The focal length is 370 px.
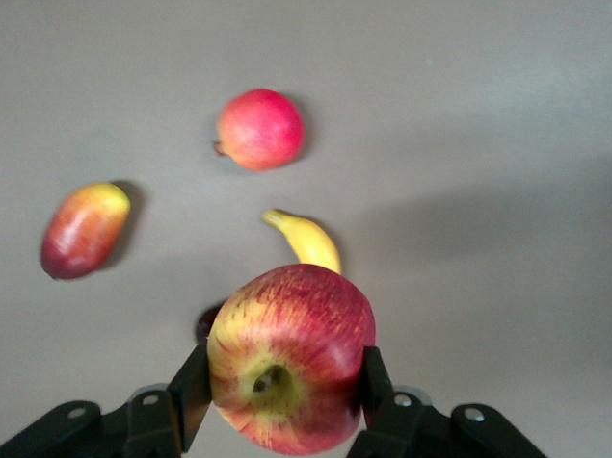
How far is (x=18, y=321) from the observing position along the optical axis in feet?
1.503

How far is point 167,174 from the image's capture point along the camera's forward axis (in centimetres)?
41.0

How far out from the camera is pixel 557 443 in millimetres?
429

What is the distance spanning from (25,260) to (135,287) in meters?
0.137

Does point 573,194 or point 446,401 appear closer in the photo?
point 573,194

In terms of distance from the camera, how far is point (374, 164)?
390 mm

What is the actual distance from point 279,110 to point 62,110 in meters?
0.255

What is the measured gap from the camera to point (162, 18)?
1.251ft

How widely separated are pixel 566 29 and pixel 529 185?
149 millimetres

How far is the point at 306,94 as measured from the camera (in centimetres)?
38.3

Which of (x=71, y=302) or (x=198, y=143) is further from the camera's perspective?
(x=71, y=302)

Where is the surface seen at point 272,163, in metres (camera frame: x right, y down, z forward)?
(-0.031, -0.061, 0.346)

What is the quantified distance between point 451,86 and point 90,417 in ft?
1.277

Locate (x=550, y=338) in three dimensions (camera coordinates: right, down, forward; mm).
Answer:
(272, 122, 407)

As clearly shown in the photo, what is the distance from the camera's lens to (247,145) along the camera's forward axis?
33.0 cm

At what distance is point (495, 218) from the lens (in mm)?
390

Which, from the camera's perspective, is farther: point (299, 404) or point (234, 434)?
point (234, 434)

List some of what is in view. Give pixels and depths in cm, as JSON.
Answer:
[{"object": "round fruit", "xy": [260, 129], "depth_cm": 32.4}, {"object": "mango-like fruit", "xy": [85, 229], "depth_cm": 37.3}, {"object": "apple", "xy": [298, 321], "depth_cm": 13.0}, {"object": "banana", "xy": [308, 241], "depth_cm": 37.9}]
